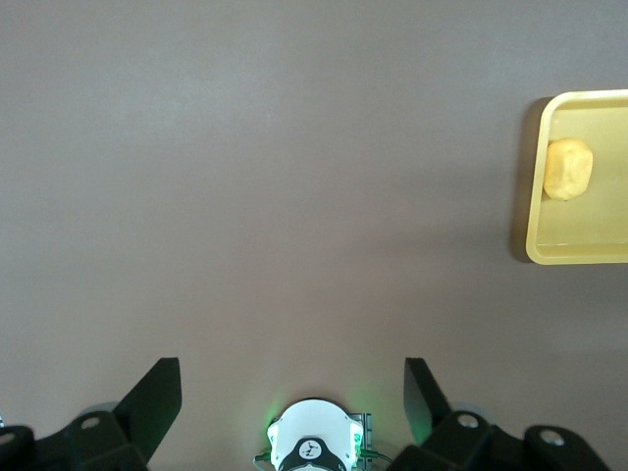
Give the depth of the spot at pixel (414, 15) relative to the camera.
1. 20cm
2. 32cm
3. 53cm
3. 53cm
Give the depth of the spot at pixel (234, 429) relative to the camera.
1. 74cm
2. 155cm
1. 74cm
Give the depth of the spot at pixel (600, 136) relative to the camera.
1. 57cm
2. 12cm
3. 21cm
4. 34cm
1. 57cm
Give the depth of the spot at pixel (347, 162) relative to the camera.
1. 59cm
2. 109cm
1. 59cm
